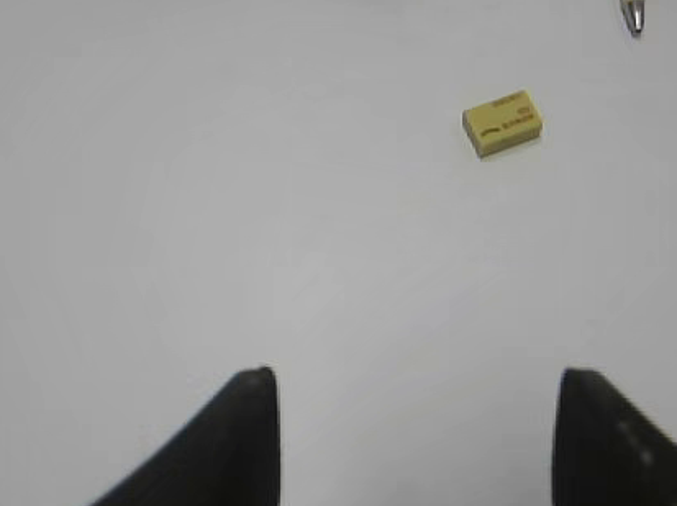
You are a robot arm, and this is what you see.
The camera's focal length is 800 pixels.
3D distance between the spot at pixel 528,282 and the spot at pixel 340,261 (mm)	82
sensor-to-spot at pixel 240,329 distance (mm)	344
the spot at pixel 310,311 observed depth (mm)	345
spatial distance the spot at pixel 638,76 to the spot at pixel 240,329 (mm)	225
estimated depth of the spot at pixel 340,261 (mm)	353
